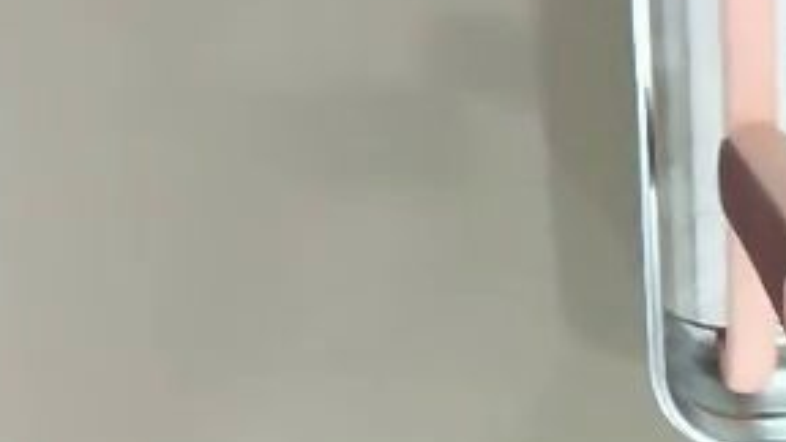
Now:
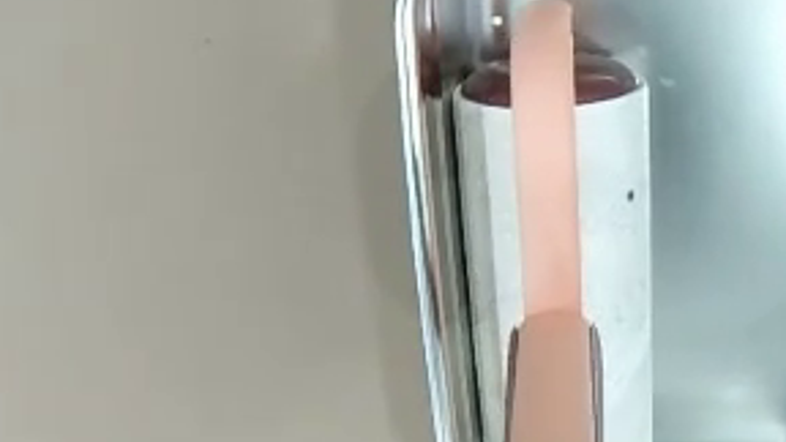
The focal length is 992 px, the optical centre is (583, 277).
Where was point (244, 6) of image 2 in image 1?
out of view
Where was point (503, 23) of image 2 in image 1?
out of view
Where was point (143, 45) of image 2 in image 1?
out of view
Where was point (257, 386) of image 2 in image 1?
[433, 268]
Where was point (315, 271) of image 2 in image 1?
[497, 152]
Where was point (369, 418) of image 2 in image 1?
[539, 295]
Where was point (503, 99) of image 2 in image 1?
out of view
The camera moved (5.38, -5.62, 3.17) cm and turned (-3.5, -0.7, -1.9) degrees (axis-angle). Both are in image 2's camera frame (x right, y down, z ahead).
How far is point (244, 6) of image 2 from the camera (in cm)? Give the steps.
Match in image 1: out of view, so can't triangulate
Depth ≈ 24.2 cm
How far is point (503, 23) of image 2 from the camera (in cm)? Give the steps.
Match in image 1: out of view, so can't triangulate
Depth ≈ 23.6 cm
